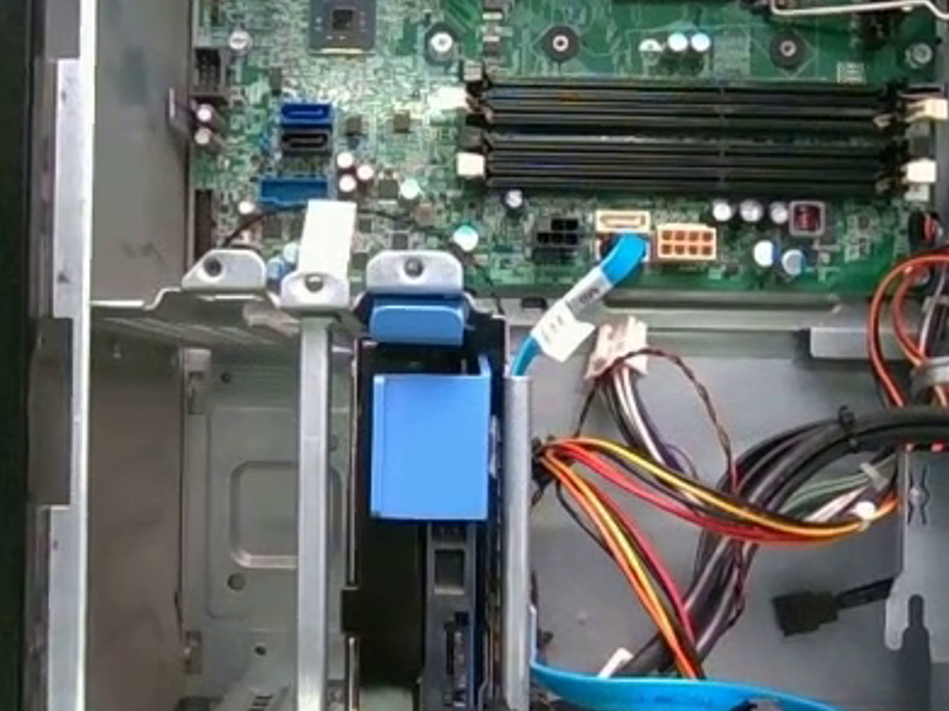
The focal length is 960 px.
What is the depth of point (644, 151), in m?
0.311
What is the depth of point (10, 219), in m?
0.158
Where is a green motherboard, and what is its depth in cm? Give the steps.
Pixel: (372, 13)
Opposite edges: (196, 38), (936, 44)
Size in pixels = sqrt((936 - 196)^2 + (44 - 38)^2) = 740 px
Real size ≈ 24.5 cm
Distance from the camera = focal length * real size / size in pixels = 960 * 24.5 / 740 = 31.8 cm
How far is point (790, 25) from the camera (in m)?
0.317
